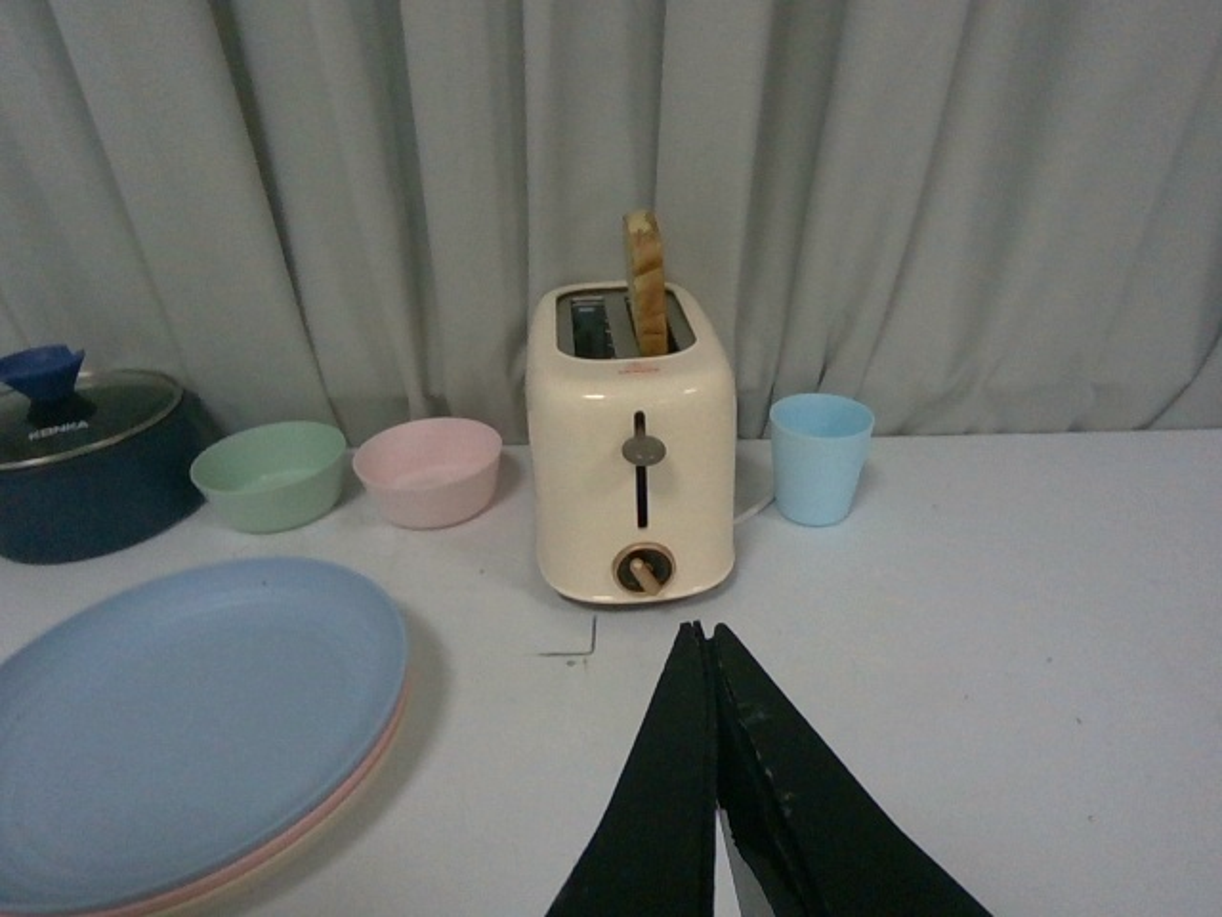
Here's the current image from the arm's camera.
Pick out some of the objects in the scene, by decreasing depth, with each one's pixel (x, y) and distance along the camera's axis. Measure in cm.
green bowl: [277, 476]; 65.6 cm
pink bowl: [434, 472]; 65.5 cm
glass pot lid: [104, 409]; 58.0 cm
dark blue pot: [100, 470]; 54.7 cm
light blue cup: [820, 442]; 53.5 cm
bread slice: [644, 241]; 46.7 cm
blue plate: [161, 734]; 41.6 cm
cream toaster: [632, 453]; 41.3 cm

